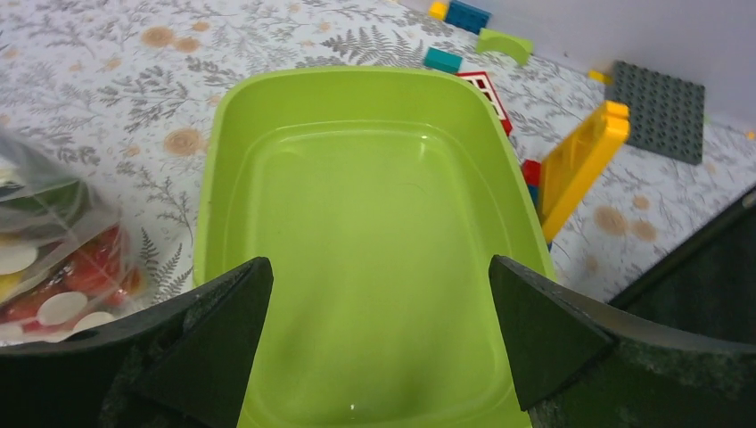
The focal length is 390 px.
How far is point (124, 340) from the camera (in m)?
0.070
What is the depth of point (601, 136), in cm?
28.0
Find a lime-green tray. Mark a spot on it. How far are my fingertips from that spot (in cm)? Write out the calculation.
Where the fingertips would meet: at (379, 265), depth ≈ 14.9 cm
Lime-green tray: at (214, 178), depth ≈ 32.3 cm
Forward = object depth − fingertip depth = 32.3 − 14.9 = 17.4 cm
Right of the fingertips ≈ -14.0 cm
Down from the fingertips ≈ -5.1 cm
Straight-line distance = √(forward² + right² + down²) = √(17.4² + (-14.0)² + (-5.1)²) = 22.9 cm
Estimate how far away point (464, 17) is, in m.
0.571
